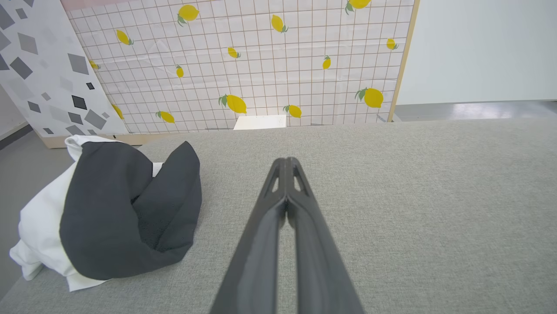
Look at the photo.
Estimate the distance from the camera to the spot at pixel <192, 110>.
934 mm.

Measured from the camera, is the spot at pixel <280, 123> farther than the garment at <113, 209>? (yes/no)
Yes.

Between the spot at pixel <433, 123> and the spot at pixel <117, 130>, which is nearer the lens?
The spot at pixel <433, 123>.

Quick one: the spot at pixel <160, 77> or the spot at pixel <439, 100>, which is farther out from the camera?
The spot at pixel <439, 100>.

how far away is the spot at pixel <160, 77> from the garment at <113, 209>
813 mm.

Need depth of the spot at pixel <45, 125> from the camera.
1006 mm.

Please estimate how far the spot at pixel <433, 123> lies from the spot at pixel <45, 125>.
1563 mm.

